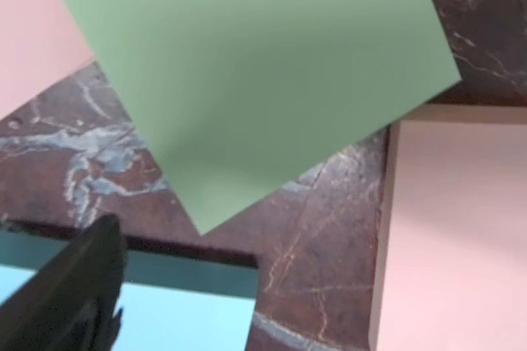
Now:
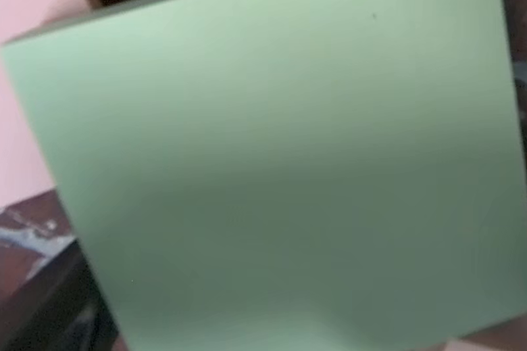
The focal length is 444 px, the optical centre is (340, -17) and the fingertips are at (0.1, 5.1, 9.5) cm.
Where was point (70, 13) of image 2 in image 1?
out of view
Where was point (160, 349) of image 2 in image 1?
[193, 178]
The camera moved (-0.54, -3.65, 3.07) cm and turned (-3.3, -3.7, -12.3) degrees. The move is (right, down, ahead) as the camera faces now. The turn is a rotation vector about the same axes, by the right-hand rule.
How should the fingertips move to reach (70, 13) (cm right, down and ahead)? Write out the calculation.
In image 1: out of view, so can't triangulate
Depth ≈ 7.6 cm
Right of the camera = (x - centre x) · depth / focal length = (70 - 340) · 7.6 / 444 = -4.6 cm
Down from the camera = (y - centre y) · depth / focal length = (13 - (-17)) · 7.6 / 444 = 0.5 cm
From the fingertips = (right, down, depth) - fingertips = (-4.6, 0.5, 7.6) - (0.1, 5.1, 9.5) = (-4.7, -4.6, -1.9) cm
Would the fingertips close on that exact spot? no
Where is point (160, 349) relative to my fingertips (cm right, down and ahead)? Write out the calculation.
In image 1: (193, 178)
Lens distortion: small
With the camera's turn undone = (193, 178) rotated by (3.3, 3.7, 12.3) degrees = (193, 114)
Shift in y = 114 - 349 = -235 px
Pixels from centre = 114 - (-17) = 131 px
Depth = (focal length · move down - pixels from centre · move ahead) / shift = (444 · (-3.65) - 131 · 3.07) / (-235) = (-1620.6 - 402.17) / (-235) = -2022.77 / (-235) = 8.6 cm
Right of the camera ≈ -3.5 cm
Down from the camera ≈ 6.6 cm
From the fingertips = (right, down, depth) - fingertips = (-3.5, 6.6, 8.6) - (0.1, 5.1, 9.5) = (-3.6, 1.5, -0.9) cm
Would the fingertips close on that exact spot? maybe
